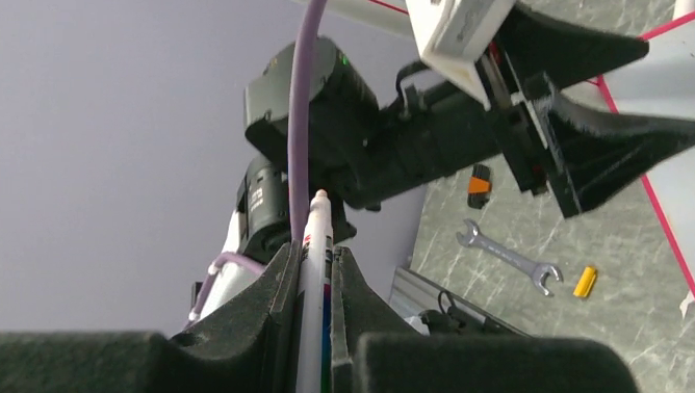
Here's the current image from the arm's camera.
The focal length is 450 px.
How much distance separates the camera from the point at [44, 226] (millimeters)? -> 684
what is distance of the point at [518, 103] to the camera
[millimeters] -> 242
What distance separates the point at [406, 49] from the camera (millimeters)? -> 902
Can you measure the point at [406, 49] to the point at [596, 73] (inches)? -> 24.8
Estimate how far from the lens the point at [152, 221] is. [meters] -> 0.748
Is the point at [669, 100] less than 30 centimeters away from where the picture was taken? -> Nope.
